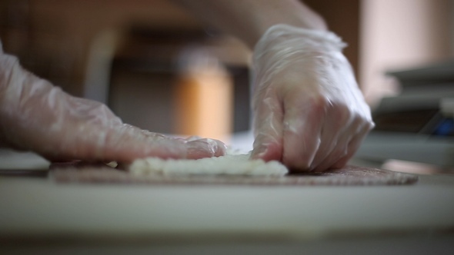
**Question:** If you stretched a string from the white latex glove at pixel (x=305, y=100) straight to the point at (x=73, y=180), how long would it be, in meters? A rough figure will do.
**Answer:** 0.22

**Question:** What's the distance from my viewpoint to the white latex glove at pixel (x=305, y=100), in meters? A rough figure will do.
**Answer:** 0.54

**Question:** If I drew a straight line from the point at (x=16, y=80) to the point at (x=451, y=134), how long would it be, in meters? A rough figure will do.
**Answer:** 0.50

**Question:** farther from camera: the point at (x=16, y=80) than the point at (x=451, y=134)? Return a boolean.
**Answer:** False

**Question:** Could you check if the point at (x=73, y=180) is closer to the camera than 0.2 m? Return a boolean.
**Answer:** False

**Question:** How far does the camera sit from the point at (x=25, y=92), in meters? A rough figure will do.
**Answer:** 0.49

